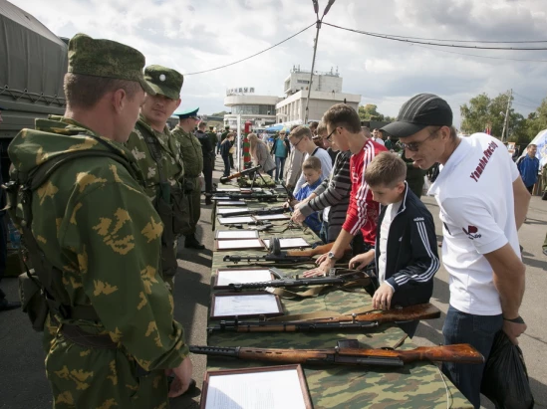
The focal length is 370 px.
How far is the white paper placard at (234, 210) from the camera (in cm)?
460.5
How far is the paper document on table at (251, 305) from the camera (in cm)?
205.7
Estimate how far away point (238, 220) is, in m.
4.137
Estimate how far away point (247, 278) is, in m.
2.479
